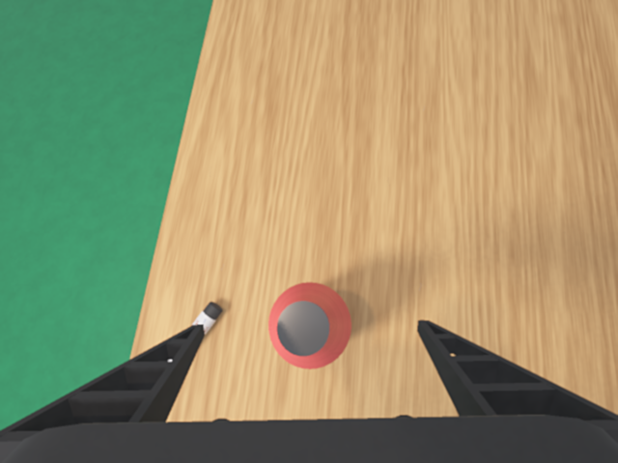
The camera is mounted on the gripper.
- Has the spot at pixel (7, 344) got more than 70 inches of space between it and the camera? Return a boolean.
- False
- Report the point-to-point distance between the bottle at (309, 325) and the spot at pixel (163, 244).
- The distance of the bottle at (309, 325) from the spot at pixel (163, 244) is about 9.4 inches.
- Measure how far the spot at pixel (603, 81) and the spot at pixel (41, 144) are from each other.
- The spot at pixel (603, 81) and the spot at pixel (41, 144) are 62.9 inches apart.
